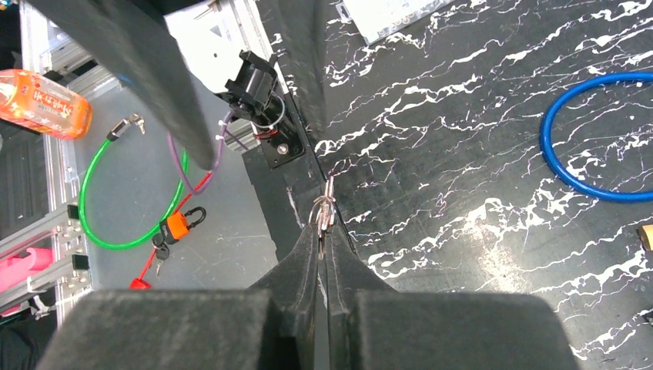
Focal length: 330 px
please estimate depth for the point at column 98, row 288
63.5 cm.
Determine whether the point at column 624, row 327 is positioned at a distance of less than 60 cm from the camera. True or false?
True.
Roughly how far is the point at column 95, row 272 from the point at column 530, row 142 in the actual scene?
79.4 cm.
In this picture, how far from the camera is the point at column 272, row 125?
55.4 cm.
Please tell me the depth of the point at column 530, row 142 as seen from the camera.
46.8 cm.
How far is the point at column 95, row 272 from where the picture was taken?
64.6 cm.
